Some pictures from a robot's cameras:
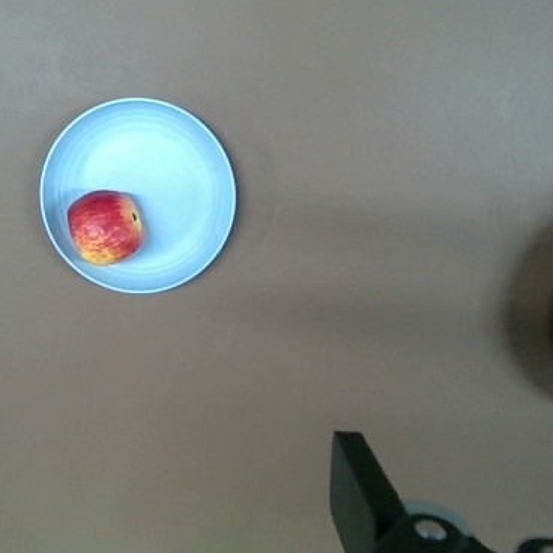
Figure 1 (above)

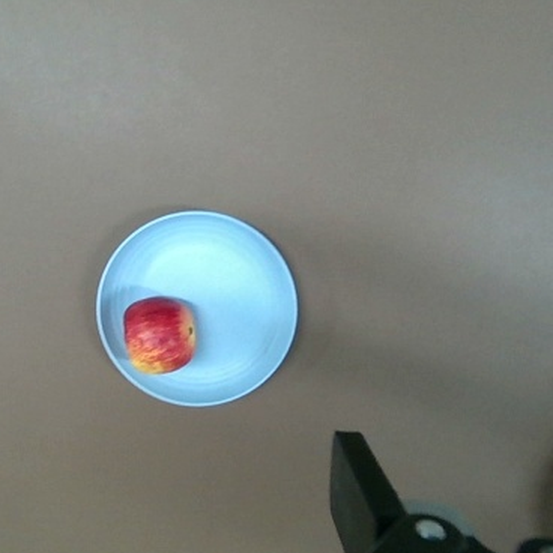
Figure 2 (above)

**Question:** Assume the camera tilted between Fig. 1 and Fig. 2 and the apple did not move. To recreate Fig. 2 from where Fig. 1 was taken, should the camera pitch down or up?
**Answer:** up

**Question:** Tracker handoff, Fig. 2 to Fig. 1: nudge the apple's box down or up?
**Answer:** up

